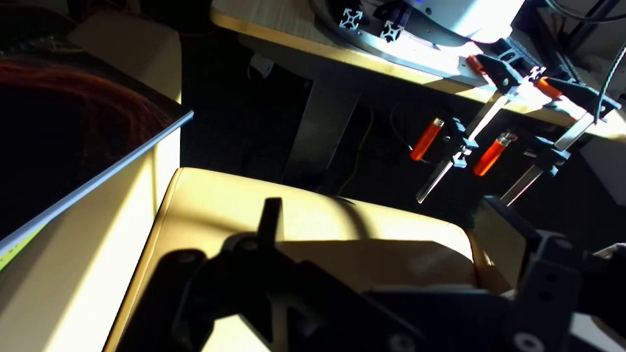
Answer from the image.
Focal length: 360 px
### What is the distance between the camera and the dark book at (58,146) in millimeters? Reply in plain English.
Its depth is about 246mm.

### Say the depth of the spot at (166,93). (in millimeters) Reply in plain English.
460mm.

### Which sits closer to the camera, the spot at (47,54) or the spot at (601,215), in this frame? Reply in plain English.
The spot at (47,54), I think.

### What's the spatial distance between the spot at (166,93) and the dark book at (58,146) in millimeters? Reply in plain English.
~232mm

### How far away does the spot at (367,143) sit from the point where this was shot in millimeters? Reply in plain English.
Roughly 1570mm.

